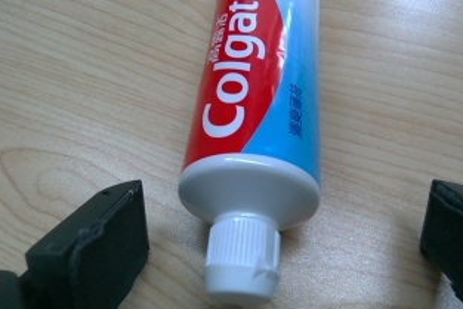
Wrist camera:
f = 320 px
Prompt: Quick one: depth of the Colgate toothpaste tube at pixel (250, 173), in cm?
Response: 7.3 cm

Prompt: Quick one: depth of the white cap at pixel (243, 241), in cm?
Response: 7.3 cm

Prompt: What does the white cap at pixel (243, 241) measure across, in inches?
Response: 0.6 in

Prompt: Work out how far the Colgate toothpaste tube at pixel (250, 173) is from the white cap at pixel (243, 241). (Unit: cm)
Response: 1.6 cm

